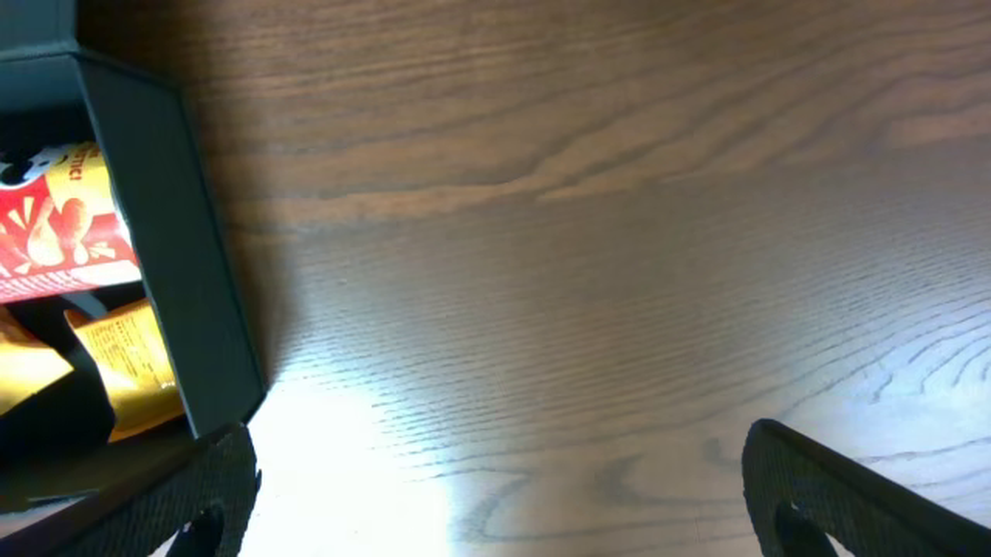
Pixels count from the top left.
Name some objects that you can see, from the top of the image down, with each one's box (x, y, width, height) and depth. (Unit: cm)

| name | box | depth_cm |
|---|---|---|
| black box | [0, 0, 266, 436] | 21.9 |
| yellow snack packet | [67, 300, 117, 143] | 22.7 |

